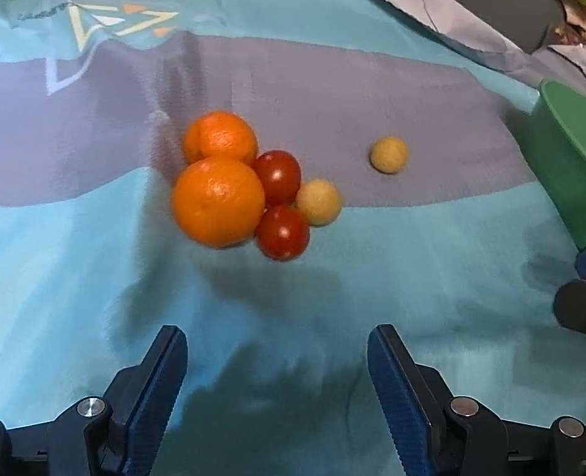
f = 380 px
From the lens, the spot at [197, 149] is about 8 inches away.
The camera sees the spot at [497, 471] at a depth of 2 inches.
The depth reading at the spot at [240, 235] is 7 inches.
